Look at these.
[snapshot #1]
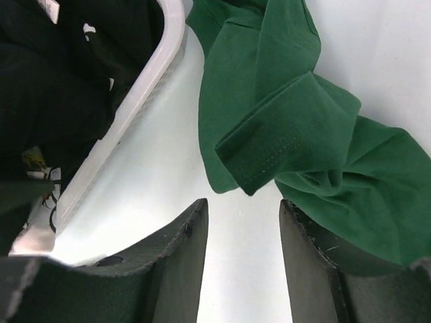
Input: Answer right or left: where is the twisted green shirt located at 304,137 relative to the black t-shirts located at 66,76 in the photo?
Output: right
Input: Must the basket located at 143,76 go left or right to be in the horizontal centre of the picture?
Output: right
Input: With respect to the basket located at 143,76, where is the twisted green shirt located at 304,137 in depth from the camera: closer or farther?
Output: closer
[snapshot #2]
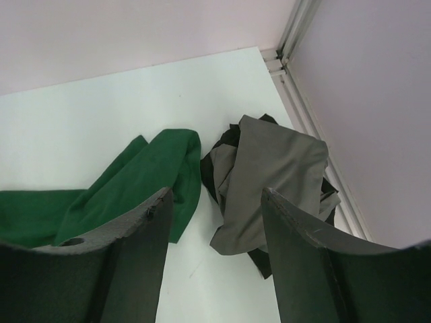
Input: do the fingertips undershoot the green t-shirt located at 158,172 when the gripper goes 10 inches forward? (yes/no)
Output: no
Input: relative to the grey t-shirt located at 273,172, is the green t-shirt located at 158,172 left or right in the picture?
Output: left
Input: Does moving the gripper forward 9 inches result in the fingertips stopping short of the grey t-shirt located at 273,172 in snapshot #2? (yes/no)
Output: no
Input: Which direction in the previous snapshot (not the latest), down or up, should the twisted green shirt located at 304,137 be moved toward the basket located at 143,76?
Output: up
